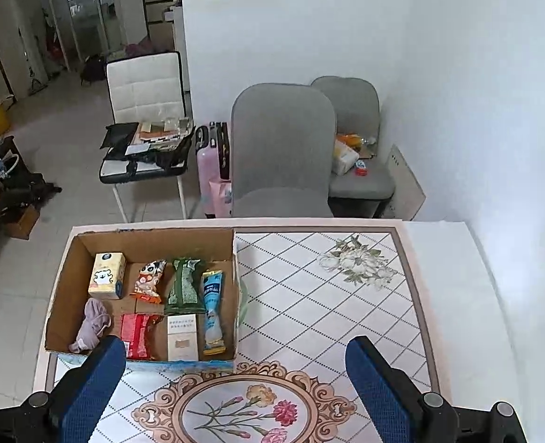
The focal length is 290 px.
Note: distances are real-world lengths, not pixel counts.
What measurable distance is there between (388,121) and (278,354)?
1.324 m

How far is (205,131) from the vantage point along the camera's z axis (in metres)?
1.358

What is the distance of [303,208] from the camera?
116.6 centimetres

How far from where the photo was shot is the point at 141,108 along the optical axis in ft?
4.585

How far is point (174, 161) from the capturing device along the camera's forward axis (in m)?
1.262

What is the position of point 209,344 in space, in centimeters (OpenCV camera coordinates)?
(-11.1, 22.1, 47.8)

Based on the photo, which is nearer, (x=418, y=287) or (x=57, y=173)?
(x=418, y=287)

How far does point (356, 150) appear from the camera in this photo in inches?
56.40

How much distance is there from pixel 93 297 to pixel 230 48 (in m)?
1.197

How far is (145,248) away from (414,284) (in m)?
0.633

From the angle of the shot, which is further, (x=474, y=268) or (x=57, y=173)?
(x=57, y=173)

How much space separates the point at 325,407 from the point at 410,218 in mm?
999

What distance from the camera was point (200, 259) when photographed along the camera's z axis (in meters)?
0.610

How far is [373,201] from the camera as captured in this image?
1.399 m

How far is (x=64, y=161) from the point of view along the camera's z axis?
1.944 meters

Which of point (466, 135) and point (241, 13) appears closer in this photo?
point (466, 135)

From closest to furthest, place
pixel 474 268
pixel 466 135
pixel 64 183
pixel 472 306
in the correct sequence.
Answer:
pixel 472 306 → pixel 474 268 → pixel 466 135 → pixel 64 183

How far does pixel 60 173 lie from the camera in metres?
1.838

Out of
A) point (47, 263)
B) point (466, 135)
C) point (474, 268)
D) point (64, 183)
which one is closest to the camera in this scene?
point (474, 268)

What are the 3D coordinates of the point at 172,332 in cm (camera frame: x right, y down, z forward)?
(-18.4, 20.7, 48.9)

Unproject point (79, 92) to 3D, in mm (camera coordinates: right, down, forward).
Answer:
(-2413, -1806, 2898)

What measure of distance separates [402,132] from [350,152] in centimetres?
28.8

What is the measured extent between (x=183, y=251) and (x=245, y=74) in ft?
3.474
